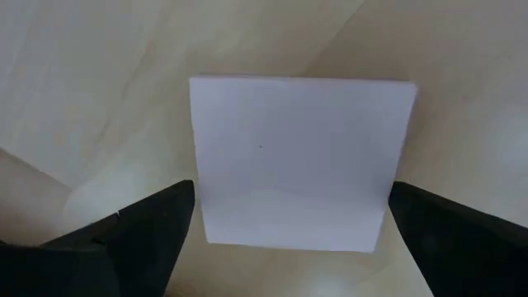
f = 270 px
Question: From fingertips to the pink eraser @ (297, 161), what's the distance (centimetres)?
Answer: I estimate 1.8 centimetres.

